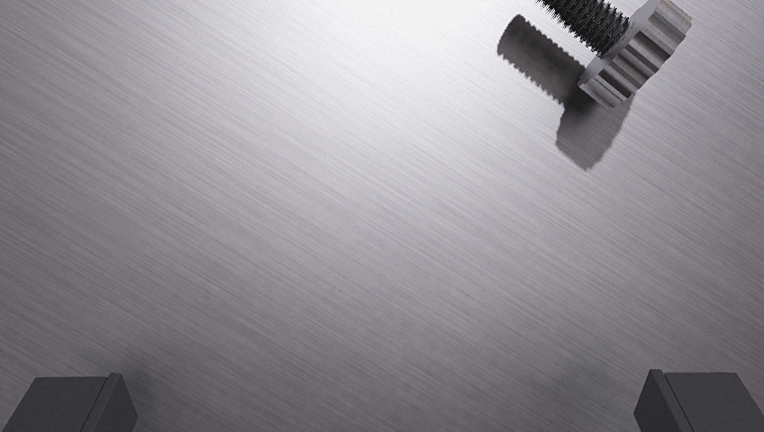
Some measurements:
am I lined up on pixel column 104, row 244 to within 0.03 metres no
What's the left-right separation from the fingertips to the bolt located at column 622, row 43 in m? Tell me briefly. Estimate: 0.048 metres right.
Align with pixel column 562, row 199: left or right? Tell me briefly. I'd say right.
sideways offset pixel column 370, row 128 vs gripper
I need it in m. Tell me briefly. 0.003 metres left, roughly.
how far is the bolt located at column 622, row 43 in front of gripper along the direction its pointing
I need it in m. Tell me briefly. It's 0.048 metres.
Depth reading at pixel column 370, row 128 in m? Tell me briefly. It's roughly 0.128 metres from the lens.
